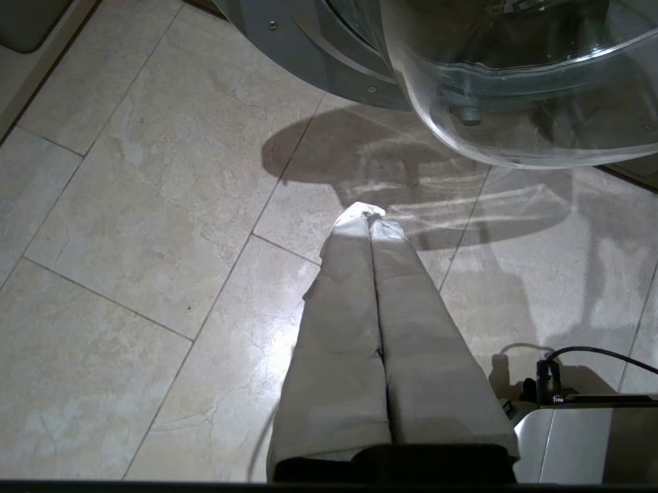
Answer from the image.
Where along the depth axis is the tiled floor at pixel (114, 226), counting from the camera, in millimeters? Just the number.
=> 814
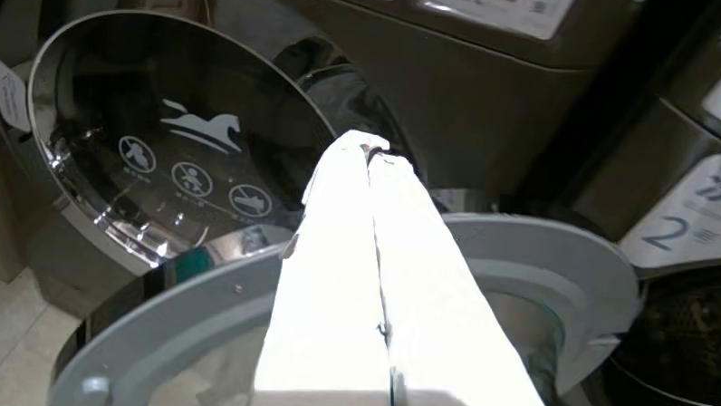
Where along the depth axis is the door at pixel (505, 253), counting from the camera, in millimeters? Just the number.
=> 415
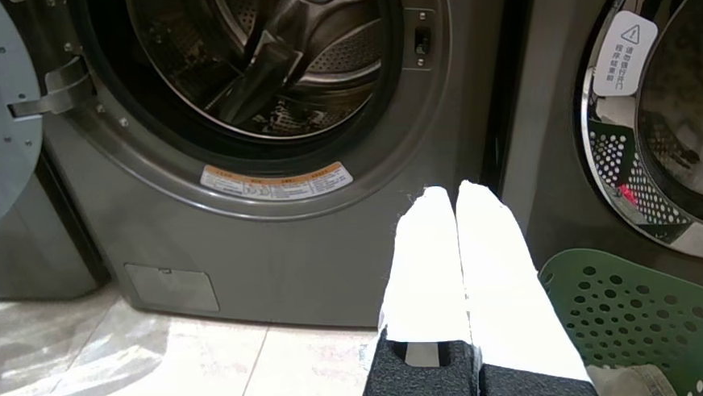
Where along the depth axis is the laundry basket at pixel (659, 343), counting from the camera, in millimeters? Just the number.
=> 746
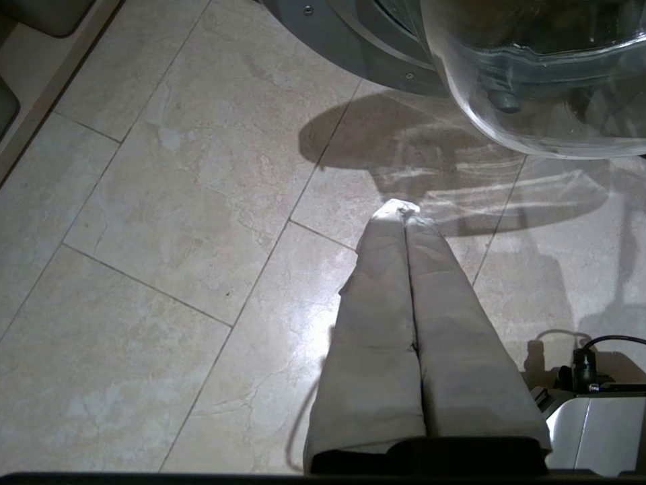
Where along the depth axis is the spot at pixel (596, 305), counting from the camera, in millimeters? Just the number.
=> 720
